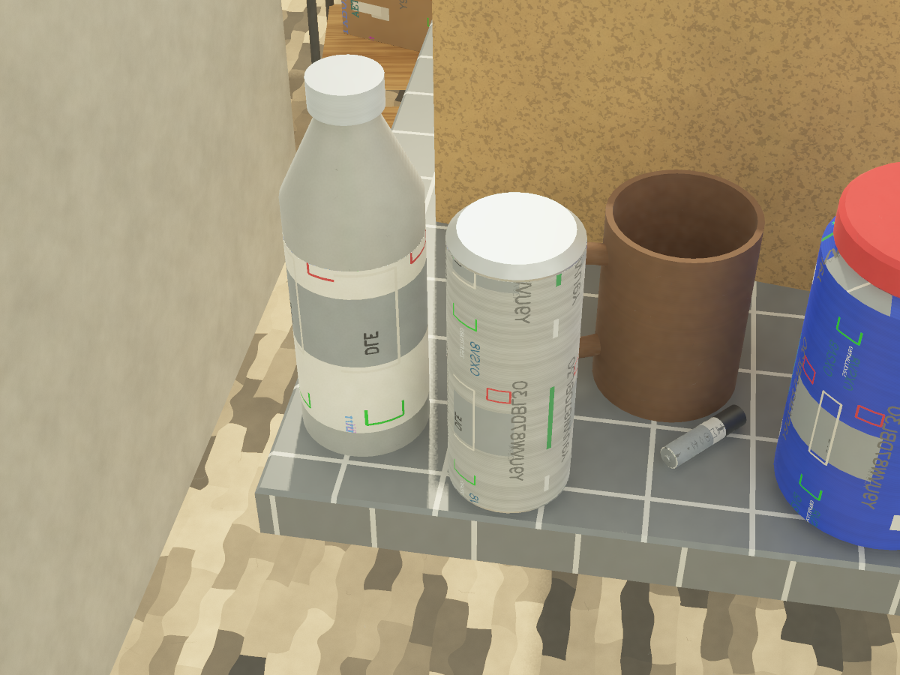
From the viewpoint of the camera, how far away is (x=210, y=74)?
1492mm

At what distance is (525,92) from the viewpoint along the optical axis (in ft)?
2.18

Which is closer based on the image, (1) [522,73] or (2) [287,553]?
(1) [522,73]

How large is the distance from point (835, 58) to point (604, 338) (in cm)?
16.1

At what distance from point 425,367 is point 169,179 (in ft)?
2.85

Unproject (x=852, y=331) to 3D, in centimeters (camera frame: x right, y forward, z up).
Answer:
(14.7, 49.8, 0.2)

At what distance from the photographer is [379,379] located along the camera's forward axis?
1.884 ft

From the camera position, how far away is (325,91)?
0.50 metres

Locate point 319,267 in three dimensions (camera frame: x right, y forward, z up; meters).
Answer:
(-0.051, 0.536, 0.028)

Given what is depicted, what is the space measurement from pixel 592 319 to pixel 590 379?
0.145 feet

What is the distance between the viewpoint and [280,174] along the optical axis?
5.975 ft

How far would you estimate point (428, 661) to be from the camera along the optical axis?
1.39 m

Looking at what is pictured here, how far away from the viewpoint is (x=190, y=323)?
4.977ft

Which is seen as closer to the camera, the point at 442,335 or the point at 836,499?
the point at 836,499

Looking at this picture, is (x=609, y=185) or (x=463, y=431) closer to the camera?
(x=463, y=431)

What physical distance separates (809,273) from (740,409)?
0.356 feet

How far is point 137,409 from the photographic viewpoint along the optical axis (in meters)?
1.38
